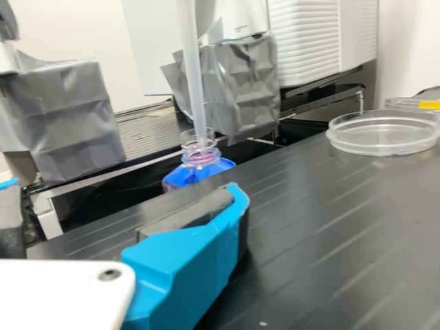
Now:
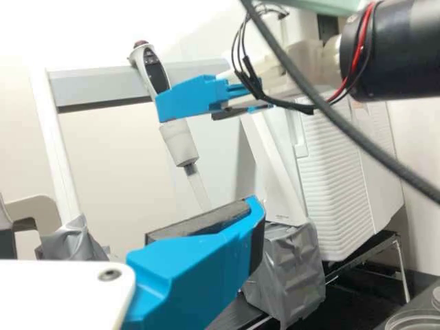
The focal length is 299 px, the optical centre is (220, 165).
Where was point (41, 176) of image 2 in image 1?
out of view
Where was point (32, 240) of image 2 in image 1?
out of view
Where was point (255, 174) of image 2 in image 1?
out of view
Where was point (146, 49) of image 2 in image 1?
out of view
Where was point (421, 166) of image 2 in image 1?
[402, 14]
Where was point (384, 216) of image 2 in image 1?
[354, 59]
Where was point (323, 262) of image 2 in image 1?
[281, 89]
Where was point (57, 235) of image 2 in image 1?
out of view
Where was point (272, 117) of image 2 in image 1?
out of view
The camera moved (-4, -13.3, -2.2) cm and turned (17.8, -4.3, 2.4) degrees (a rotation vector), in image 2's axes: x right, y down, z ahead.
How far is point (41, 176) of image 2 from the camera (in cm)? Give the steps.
Match in image 1: out of view, so can't triangulate
Depth ≈ 63.6 cm
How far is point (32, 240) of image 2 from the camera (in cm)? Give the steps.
Match in image 1: out of view, so can't triangulate
Depth ≈ 62.6 cm
